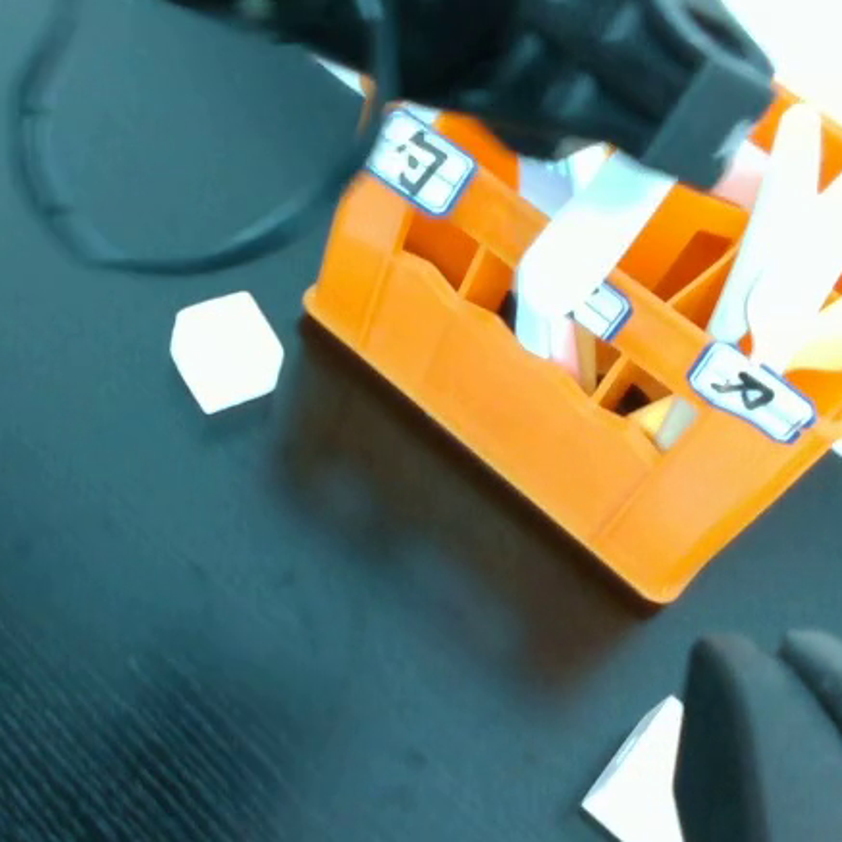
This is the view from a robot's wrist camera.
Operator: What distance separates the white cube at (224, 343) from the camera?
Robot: 18.6 inches.
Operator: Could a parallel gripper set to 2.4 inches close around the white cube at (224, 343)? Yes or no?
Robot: yes
